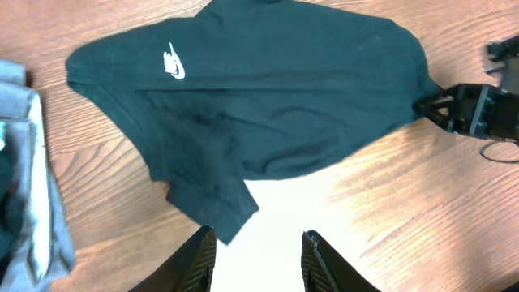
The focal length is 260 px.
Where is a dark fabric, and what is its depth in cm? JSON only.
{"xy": [303, 83], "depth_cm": 40.6}
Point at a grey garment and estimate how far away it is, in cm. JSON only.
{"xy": [42, 262], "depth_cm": 31.1}
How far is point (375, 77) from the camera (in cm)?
43.0
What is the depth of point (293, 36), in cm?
40.0
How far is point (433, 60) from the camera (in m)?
0.451
